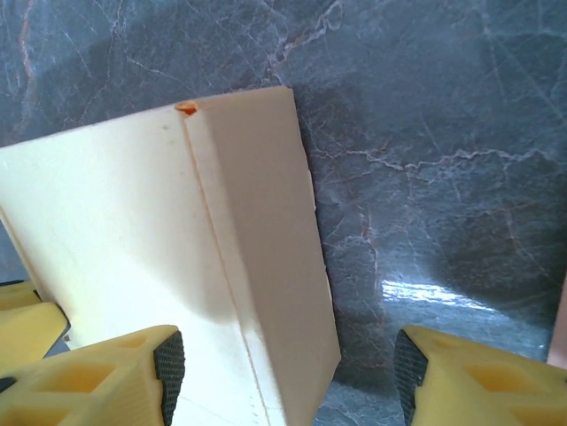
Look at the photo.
<question>Tell me how far into the scene the surface at column 345, row 190 sits, measured from the camera.</question>
<answer>Around 0.11 meters.</answer>
<question>Estimate the true distance between the surface at column 91, row 118 and the surface at column 322, row 205.</question>
<answer>About 0.13 meters apart.</answer>
<question>Distance from camera: which is greater, the surface at column 91, row 118 or the surface at column 198, row 282?</question>
<answer>Looks like the surface at column 91, row 118.</answer>
<question>Of the two, the surface at column 322, row 205 and the surface at column 415, row 47, which one is farther back?</question>
<answer>The surface at column 322, row 205, by depth.</answer>
<question>Let me know the depth of the surface at column 40, row 129.</question>
<answer>The camera is 0.20 meters from the surface at column 40, row 129.</answer>
<question>If I'm looking through this camera, how far away is the surface at column 154, row 76?</question>
<answer>I'd say 0.13 meters.</answer>
